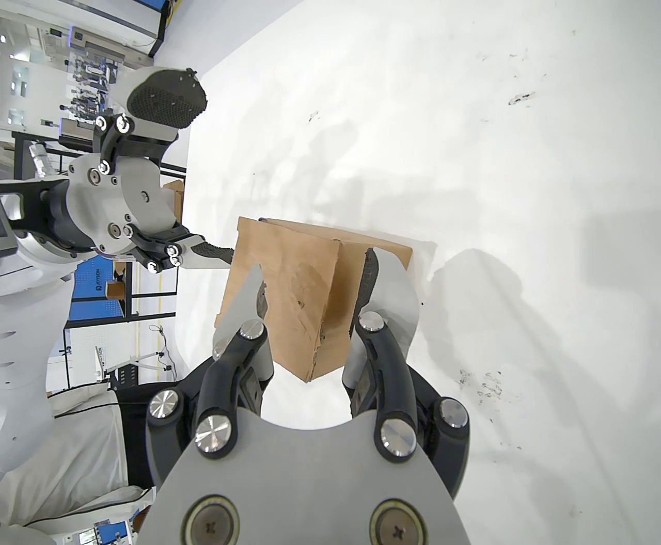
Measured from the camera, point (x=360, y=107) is 0.206 m away.
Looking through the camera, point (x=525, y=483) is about 0.125 m away.
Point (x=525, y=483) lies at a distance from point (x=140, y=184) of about 0.312 m.
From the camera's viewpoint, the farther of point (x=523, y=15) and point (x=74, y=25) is point (x=74, y=25).
